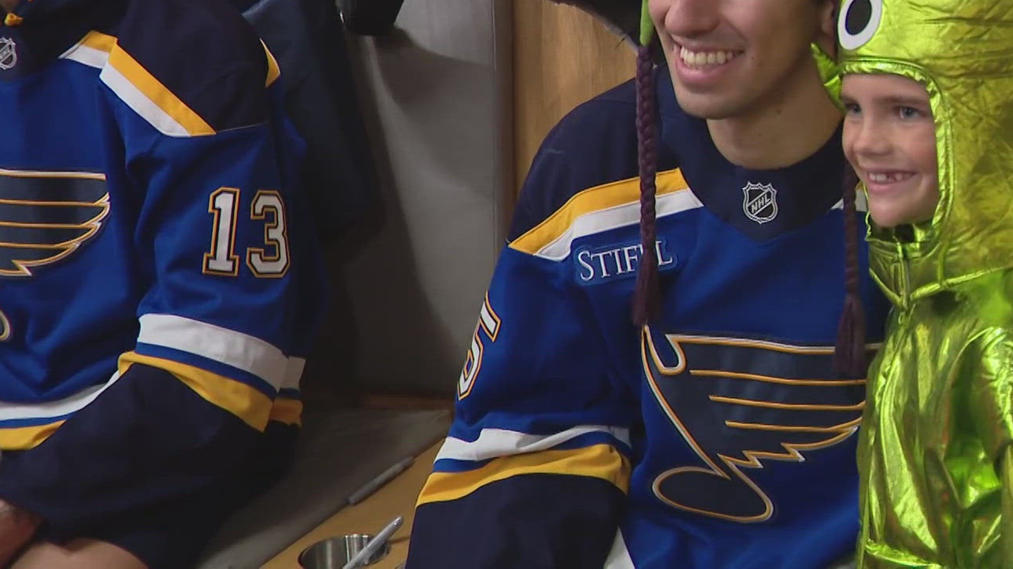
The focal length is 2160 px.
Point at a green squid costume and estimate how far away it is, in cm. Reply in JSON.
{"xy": [977, 249], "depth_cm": 157.0}
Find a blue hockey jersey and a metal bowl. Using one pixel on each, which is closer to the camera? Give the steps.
Blue hockey jersey: pixel (730, 373), depth: about 184.2 cm
Metal bowl: pixel (339, 551), depth: about 214.8 cm
Depths: 184.2 < 214.8
Closer: blue hockey jersey
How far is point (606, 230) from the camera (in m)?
1.889
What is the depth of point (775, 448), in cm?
185.3
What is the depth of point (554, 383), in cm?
192.6
